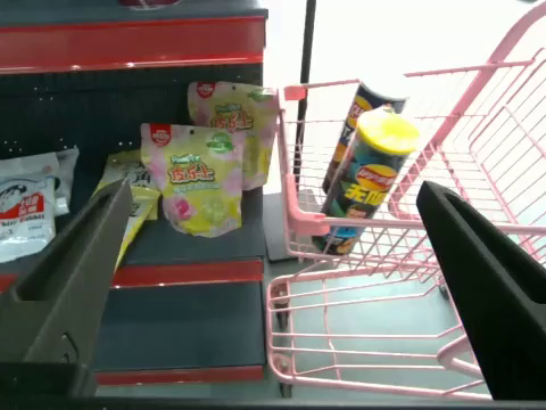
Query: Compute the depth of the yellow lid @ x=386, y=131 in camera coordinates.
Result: 40.3 centimeters.
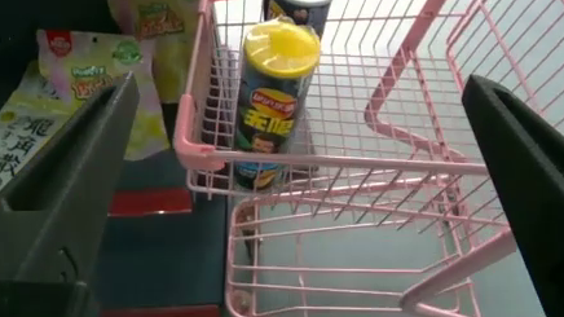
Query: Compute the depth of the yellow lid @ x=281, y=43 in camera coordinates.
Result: 37.5 centimeters.
